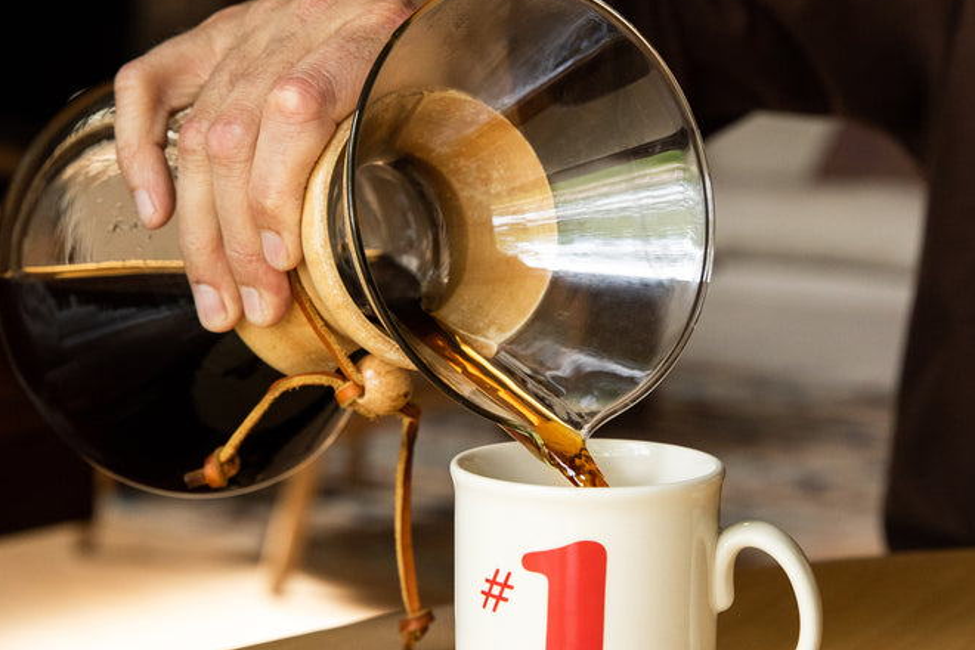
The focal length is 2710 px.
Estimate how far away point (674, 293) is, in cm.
81.9
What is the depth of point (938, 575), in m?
0.96
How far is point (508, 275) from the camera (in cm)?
83.4
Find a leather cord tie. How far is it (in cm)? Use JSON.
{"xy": [371, 404], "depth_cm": 80.2}
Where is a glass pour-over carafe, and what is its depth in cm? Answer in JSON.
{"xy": [399, 266], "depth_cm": 83.2}
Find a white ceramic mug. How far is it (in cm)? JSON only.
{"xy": [603, 627], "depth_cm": 74.8}
